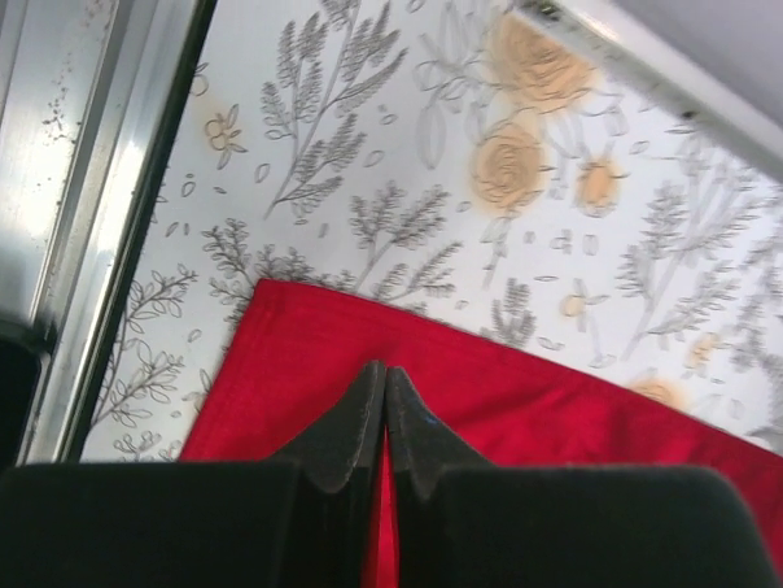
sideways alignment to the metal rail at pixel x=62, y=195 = Left by 0.100 meters.
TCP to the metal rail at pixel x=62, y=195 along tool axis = 0.046 meters.
